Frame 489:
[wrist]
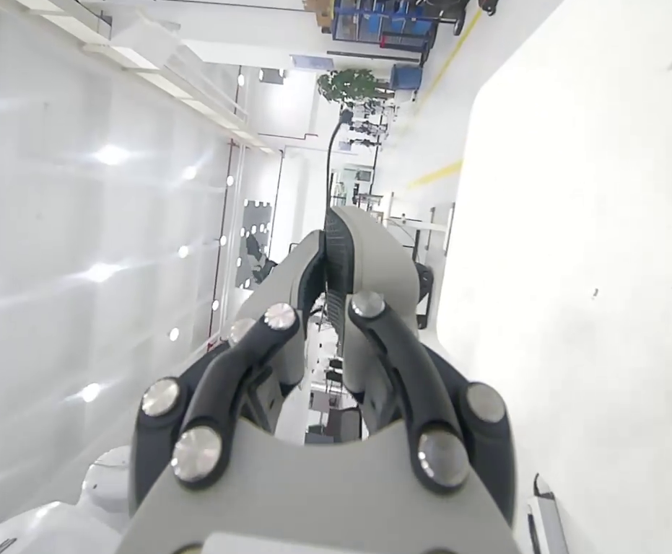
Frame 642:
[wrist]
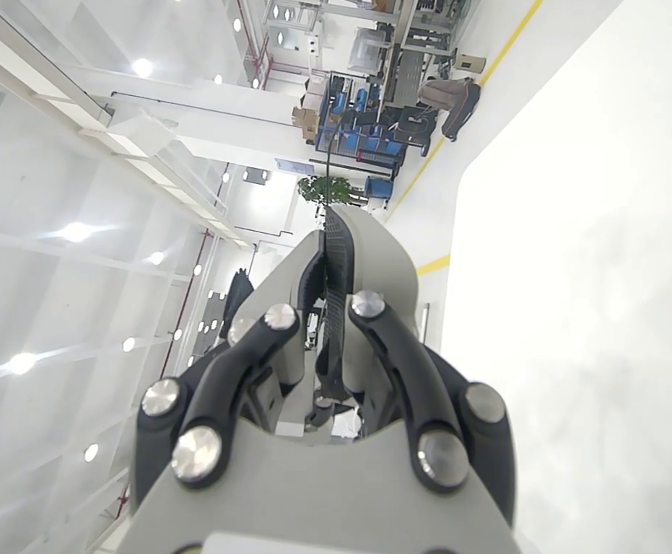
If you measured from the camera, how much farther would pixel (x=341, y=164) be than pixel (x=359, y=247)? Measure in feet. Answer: Around 17 ft.
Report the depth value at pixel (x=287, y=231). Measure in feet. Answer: Around 25 ft.
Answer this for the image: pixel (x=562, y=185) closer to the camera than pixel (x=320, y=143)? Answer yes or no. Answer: Yes.
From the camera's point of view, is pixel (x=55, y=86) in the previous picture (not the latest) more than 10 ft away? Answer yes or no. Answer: Yes.
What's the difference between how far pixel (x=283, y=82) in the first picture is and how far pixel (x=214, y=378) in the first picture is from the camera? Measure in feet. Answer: Around 22 ft.
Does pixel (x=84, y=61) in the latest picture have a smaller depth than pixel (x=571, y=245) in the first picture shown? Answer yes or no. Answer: No.
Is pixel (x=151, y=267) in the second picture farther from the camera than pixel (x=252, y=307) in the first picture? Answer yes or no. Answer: Yes.
